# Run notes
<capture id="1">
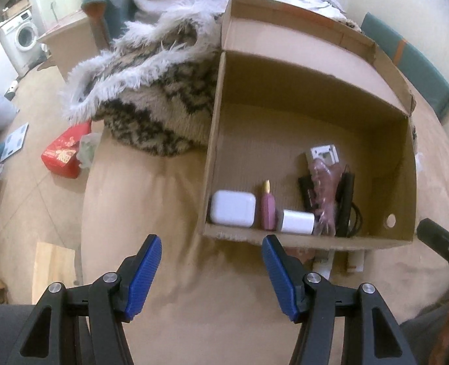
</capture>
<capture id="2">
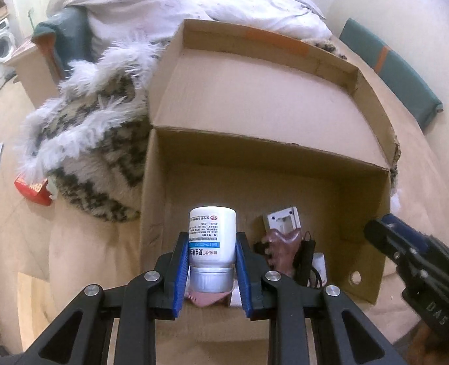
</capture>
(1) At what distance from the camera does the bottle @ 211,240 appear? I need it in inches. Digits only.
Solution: 3.9
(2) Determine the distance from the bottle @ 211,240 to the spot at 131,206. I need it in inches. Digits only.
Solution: 6.9
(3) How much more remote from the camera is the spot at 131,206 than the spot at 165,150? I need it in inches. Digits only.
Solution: 1.3
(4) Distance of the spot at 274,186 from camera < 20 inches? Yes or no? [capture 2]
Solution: Yes
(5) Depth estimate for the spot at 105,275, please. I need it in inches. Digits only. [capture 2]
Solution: 8.3
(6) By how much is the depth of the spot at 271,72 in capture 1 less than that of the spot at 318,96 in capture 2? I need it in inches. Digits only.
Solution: 1.2
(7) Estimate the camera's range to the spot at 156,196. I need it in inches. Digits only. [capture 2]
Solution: 7.3
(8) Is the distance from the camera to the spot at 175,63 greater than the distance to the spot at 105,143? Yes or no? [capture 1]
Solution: No
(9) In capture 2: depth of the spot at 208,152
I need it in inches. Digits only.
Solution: 8.2
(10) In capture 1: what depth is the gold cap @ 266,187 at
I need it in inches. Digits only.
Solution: 9.9
